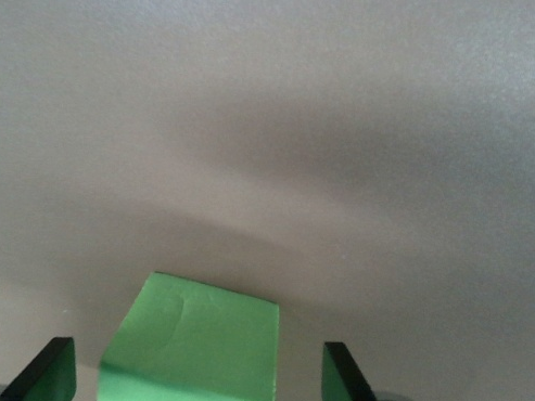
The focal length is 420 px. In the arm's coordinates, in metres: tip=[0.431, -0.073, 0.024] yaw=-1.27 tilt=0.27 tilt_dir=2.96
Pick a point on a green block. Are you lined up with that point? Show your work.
Green block: pixel (187, 389)
Where the gripper would land: (199, 362)
Error right in the picture ≈ 0.001 m
Error up in the picture ≈ 0.009 m, after correcting for the viewing angle (in raw pixels, the point is below the landing spot)
Picture right, in the arm's axes = (cos(yaw), sin(yaw)) = (cos(-1.27), sin(-1.27)) = (0.296, -0.955)
Picture up, in the arm's axes = (-sin(yaw), cos(yaw)) = (0.955, 0.296)
Move = error right × picture right + error up × picture up = 0.001 × (0.296, -0.955) + 0.009 × (0.955, 0.296) = (0.009, 0.002) m
New position = tip + move = (0.431, -0.073) + (0.009, 0.002) = (0.440, -0.071) m
Distance to move = √(0.009² + 0.002²) = 0.009 m
Lined up (within 0.02 m)? 0.009 < 0.02, so yes
